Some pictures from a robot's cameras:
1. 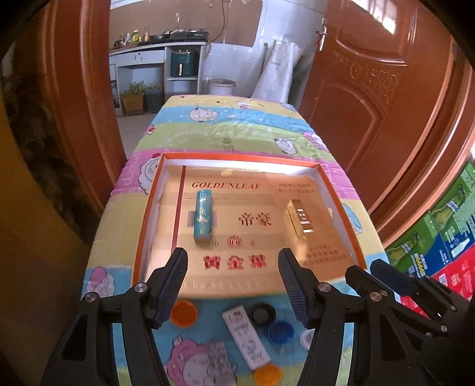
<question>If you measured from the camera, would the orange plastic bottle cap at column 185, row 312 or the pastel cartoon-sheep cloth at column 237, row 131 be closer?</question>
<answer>the orange plastic bottle cap</answer>
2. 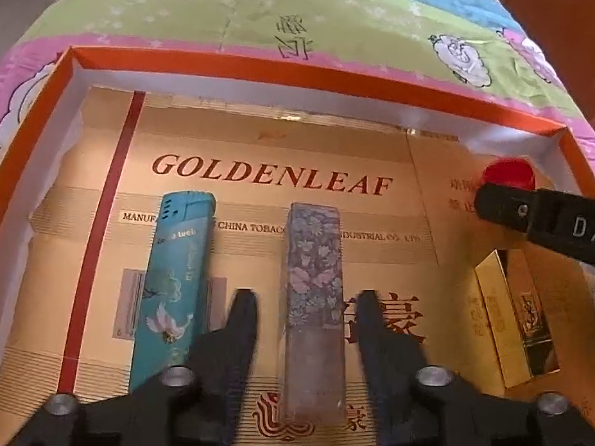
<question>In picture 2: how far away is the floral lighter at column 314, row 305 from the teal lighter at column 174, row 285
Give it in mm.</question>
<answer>48 millimetres</answer>
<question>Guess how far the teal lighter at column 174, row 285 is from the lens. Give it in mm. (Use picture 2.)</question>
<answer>127 millimetres</answer>
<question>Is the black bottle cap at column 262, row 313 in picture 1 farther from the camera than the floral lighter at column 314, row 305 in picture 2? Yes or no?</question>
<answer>yes</answer>
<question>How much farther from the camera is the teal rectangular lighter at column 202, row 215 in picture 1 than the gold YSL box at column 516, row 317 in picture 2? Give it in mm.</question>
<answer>100 millimetres</answer>
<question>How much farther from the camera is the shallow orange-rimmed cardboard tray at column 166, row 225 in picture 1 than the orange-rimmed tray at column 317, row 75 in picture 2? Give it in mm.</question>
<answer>47 millimetres</answer>
